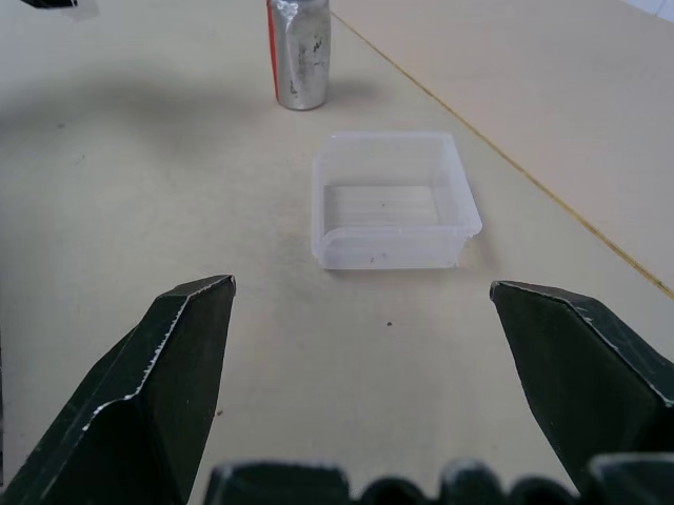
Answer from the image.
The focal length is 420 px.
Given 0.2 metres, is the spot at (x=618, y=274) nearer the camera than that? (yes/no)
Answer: No
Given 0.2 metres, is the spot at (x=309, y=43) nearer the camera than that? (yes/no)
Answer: No
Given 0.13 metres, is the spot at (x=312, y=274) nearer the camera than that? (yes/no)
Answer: No
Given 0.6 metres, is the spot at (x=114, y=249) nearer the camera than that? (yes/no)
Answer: Yes
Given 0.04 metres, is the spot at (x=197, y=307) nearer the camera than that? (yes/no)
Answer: No
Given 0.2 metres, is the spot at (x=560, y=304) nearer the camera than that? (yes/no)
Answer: Yes
